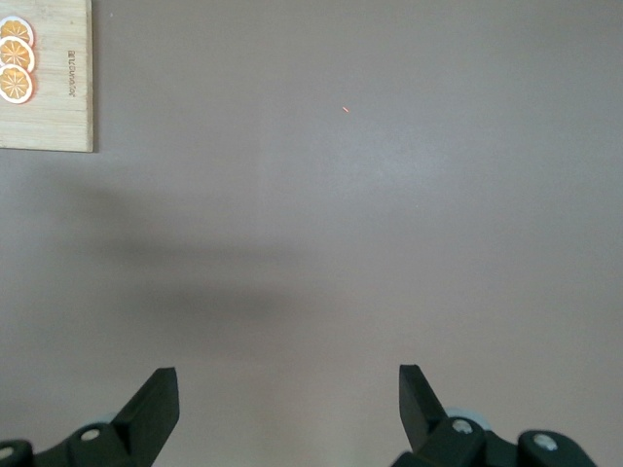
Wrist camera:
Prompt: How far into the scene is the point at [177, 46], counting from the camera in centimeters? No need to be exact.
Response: 59

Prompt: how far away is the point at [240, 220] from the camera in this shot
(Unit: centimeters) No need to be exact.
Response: 62

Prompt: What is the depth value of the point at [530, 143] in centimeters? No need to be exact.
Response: 60

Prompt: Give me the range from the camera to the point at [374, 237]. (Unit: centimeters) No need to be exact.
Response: 62

